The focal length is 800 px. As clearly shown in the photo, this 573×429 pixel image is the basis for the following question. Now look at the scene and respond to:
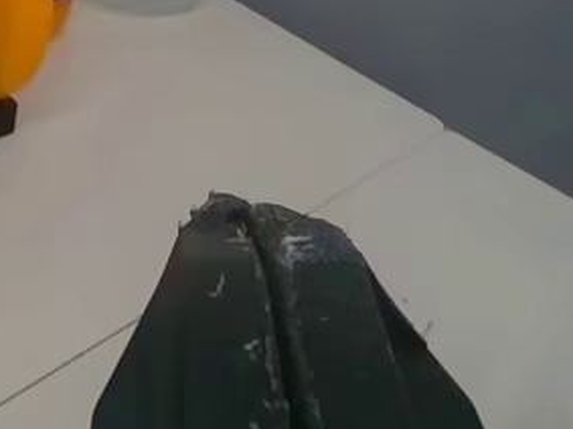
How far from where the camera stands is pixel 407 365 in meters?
0.071

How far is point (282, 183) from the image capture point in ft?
1.757

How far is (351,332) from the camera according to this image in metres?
0.071

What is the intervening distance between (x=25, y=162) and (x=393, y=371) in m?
0.425

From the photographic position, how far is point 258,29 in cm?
73.0

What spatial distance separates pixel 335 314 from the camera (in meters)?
0.072

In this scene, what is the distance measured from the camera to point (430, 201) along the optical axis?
57.7 cm

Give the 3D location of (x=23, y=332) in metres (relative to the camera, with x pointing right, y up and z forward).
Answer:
(-0.123, -0.056, 0.365)

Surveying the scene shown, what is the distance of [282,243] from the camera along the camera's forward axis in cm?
8.0

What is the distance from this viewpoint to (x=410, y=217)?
21.73 inches

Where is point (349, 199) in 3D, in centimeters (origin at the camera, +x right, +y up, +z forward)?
(4.0, 1.0, 54.6)

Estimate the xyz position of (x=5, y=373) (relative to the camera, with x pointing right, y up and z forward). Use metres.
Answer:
(-0.124, -0.071, 0.346)

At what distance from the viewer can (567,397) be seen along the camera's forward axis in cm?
45.7
